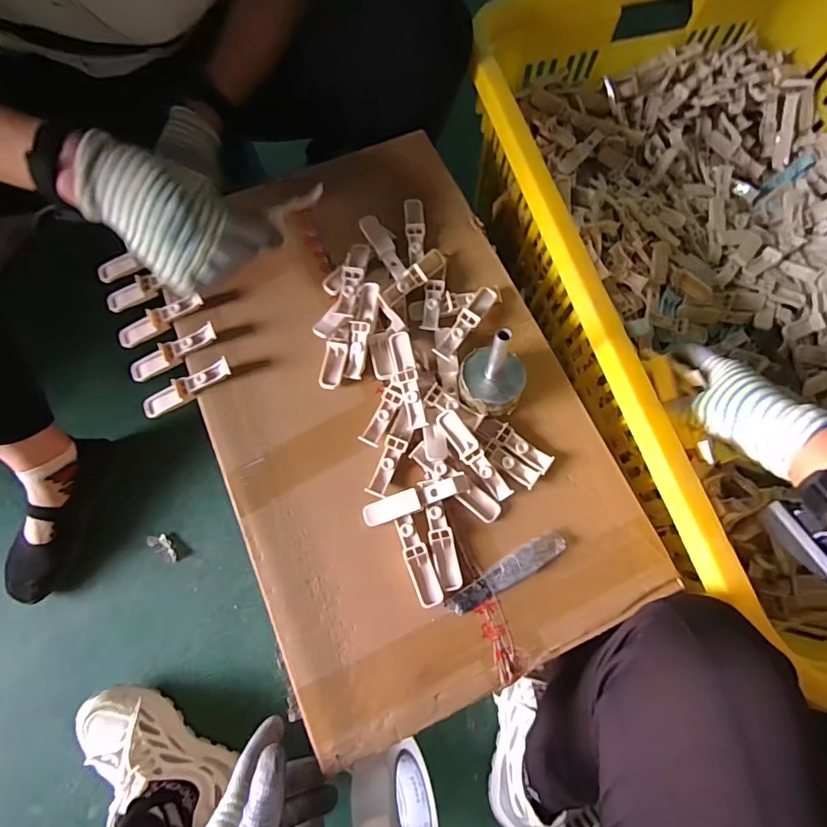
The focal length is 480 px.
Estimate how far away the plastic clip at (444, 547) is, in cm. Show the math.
Edges: (433, 505), (451, 592)
Real size ≈ 8.2 cm
Size in pixels = √((451 - 433)² + (592 - 505)²) = 89 px
Distance = focal length · real size / size in pixels = 480 · 8.2 / 89 = 44.2 cm
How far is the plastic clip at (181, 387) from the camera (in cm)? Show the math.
Edges: (143, 410), (229, 367)
Real size ≈ 9.8 cm
Size in pixels = √((229 - 143)² + (410 - 367)²) = 96 px
Distance = focal length · real size / size in pixels = 480 · 9.8 / 96 = 49.0 cm
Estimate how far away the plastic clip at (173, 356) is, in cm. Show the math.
Edges: (130, 374), (215, 331)
Real size ≈ 9.8 cm
Size in pixels = √((215 - 130)² + (374 - 331)²) = 95 px
Distance = focal length · real size / size in pixels = 480 · 9.8 / 95 = 49.5 cm
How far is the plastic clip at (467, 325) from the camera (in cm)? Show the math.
Edges: (492, 288), (438, 357)
Real size ≈ 9.1 cm
Size in pixels = √((492 - 438)² + (357 - 288)²) = 88 px
Distance = focal length · real size / size in pixels = 480 · 9.1 / 88 = 49.6 cm
